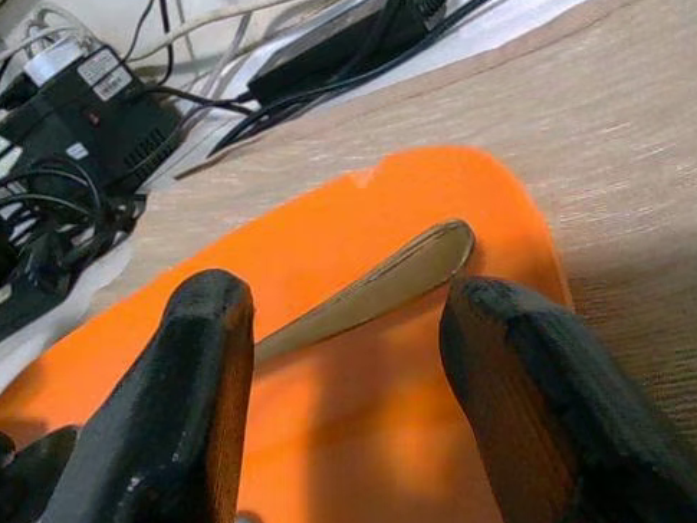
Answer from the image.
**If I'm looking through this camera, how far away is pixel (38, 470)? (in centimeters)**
approximately 19.2 centimeters

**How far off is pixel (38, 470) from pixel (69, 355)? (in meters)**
approximately 0.073 meters

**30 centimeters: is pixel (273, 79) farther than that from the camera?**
yes

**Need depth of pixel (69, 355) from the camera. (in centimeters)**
approximately 25.5 centimeters

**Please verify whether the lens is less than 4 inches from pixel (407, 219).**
no

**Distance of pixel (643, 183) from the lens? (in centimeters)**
approximately 14.0 centimeters

